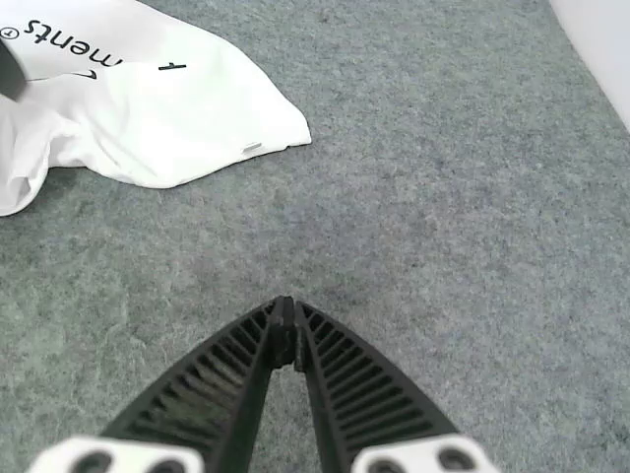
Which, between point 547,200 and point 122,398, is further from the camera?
point 547,200

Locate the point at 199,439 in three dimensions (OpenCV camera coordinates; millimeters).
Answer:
(-23, 37, 81)

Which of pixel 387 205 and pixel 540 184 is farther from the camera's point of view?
pixel 540 184

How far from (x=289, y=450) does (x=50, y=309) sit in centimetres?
14.1

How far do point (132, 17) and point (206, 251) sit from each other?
20.6cm

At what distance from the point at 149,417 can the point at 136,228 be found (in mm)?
194

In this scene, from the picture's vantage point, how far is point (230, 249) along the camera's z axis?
10.58 inches

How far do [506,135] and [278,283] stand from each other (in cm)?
25.4

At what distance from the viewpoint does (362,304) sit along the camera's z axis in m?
0.28

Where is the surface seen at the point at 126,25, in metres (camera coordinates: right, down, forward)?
(-0.148, -0.159, 0.334)

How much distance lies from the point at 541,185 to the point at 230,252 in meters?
0.26

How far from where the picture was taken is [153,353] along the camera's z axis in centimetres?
23.0

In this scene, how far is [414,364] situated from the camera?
0.867ft

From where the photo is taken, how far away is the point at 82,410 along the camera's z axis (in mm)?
210

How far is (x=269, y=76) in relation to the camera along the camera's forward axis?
0.35 metres

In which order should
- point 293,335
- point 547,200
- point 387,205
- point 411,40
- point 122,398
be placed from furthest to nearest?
point 411,40 → point 547,200 → point 387,205 → point 122,398 → point 293,335

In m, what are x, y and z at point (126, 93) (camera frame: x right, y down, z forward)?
(-0.132, -0.096, 0.299)

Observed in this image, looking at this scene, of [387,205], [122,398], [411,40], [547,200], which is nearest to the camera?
[122,398]

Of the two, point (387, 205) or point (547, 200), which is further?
point (547, 200)

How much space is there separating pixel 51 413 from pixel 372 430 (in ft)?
0.61

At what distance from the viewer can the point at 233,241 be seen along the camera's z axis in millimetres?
272

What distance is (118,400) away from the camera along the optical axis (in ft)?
0.71

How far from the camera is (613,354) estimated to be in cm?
30.6
